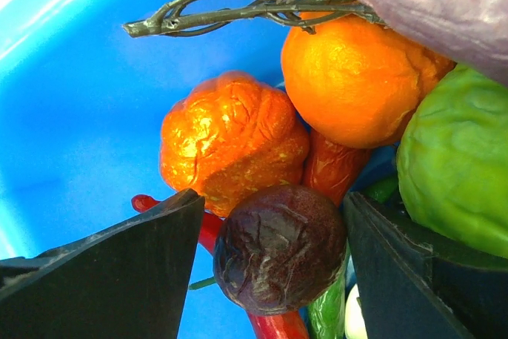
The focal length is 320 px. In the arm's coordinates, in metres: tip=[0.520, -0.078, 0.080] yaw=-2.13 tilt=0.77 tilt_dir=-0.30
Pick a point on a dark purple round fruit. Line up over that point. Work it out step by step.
Dark purple round fruit: pixel (280, 245)
Spot straight below the gripper: (272, 198)
Error right in the image ≈ 0.010 m
Error up in the image ≈ -0.012 m
Image right, in the arm's axes = (cos(yaw), sin(yaw)) = (cos(-2.13), sin(-2.13)) = (-0.531, -0.848)
Image up, in the arm's axes = (-sin(yaw), cos(yaw)) = (0.848, -0.531)
Move = error right × image right + error up × image up = 0.010 × (-0.531, -0.848) + (-0.012) × (0.848, -0.531) = (-0.015, -0.002) m
Target = tip + move = (0.520, -0.078) + (-0.015, -0.002) = (0.505, -0.080) m
Distance to move = √((-0.015)² + (-0.002)²) = 0.015 m
Lined up to begin with (within 0.02 m)? 0.015 < 0.02, so yes
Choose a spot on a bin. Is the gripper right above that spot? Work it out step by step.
Bin: pixel (55, 94)
Spot straight below the gripper: (272, 198)
Error right in the image ≈ -0.073 m
Error up in the image ≈ 0.045 m
Image right, in the arm's axes = (cos(yaw), sin(yaw)) = (cos(-2.13), sin(-2.13)) = (-0.531, -0.848)
Image up, in the arm's axes = (-sin(yaw), cos(yaw)) = (0.848, -0.531)
Move = error right × image right + error up × image up = -0.073 × (-0.531, -0.848) + 0.045 × (0.848, -0.531) = (0.077, 0.038) m
Target = tip + move = (0.520, -0.078) + (0.077, 0.038) = (0.597, -0.040) m
Distance to move = √(0.077² + 0.038²) = 0.086 m
Lined up (within 0.02 m)? 0.086 ≥ 0.02, so no
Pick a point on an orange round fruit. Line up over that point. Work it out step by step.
Orange round fruit: pixel (358, 80)
Spot straight below the gripper: (272, 198)
Error right in the image ≈ 0.036 m
Error up in the image ≈ 0.051 m
Image right, in the arm's axes = (cos(yaw), sin(yaw)) = (cos(-2.13), sin(-2.13)) = (-0.531, -0.848)
Image up, in the arm's axes = (-sin(yaw), cos(yaw)) = (0.848, -0.531)
Move = error right × image right + error up × image up = 0.036 × (-0.531, -0.848) + 0.051 × (0.848, -0.531) = (0.024, -0.058) m
Target = tip + move = (0.520, -0.078) + (0.024, -0.058) = (0.544, -0.136) m
Distance to move = √(0.024² + (-0.058)²) = 0.063 m
Lined up to begin with (within 0.02 m)? 0.063 ≥ 0.02, so no
